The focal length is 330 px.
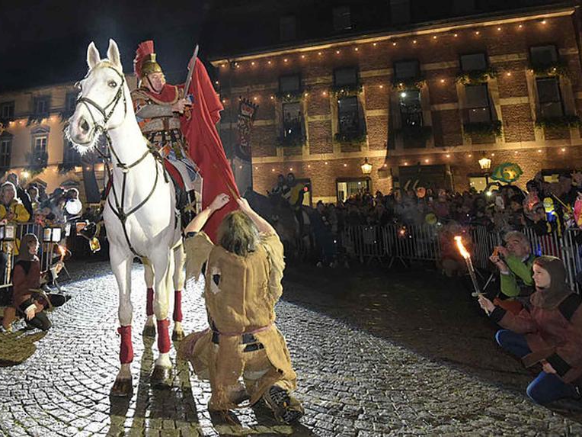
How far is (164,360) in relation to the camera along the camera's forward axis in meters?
3.23

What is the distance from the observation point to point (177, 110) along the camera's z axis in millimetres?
4165

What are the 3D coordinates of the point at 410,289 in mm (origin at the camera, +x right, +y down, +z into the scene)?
(2628, 1554, 7276)

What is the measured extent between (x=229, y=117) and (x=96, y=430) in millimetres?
19350

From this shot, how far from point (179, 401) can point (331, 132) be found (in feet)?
57.2

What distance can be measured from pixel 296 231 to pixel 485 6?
1652 centimetres

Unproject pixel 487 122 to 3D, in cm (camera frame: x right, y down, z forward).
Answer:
(1007, -493, 1705)

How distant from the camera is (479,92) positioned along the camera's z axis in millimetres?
17609

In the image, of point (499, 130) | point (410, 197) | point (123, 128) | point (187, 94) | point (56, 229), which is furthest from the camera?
point (499, 130)

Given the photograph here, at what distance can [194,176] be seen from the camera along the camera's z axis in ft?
13.5

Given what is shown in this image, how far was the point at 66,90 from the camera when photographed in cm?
2666

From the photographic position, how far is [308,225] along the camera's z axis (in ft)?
39.1

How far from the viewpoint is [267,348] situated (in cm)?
258

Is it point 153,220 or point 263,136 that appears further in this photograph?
point 263,136

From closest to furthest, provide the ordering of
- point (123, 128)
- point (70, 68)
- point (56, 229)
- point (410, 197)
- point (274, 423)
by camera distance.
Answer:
1. point (274, 423)
2. point (123, 128)
3. point (56, 229)
4. point (410, 197)
5. point (70, 68)

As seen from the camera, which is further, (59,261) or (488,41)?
(488,41)

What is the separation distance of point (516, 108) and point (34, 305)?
20.7 m

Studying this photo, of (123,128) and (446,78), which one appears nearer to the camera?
(123,128)

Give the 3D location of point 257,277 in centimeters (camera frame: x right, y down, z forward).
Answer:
(-26, 46, 257)

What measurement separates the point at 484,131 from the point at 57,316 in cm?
1888

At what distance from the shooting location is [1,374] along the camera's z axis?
11.2 feet

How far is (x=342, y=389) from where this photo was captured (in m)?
3.05

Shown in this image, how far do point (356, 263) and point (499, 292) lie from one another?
5.60 meters
